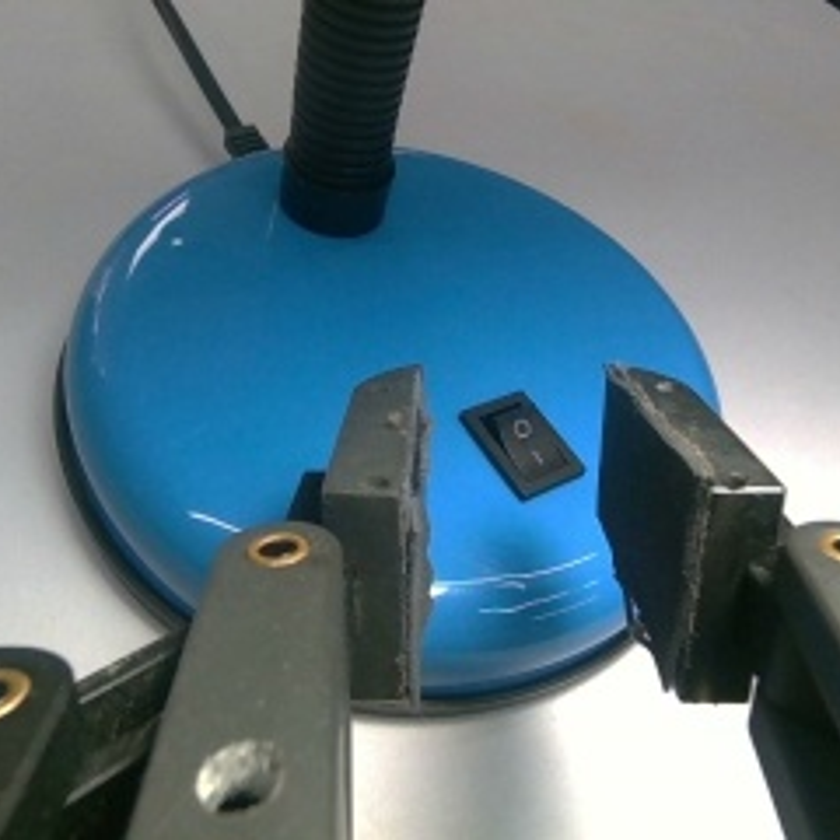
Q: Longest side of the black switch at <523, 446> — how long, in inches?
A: ~0.8 in
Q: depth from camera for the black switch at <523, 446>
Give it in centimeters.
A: ~13.9 cm
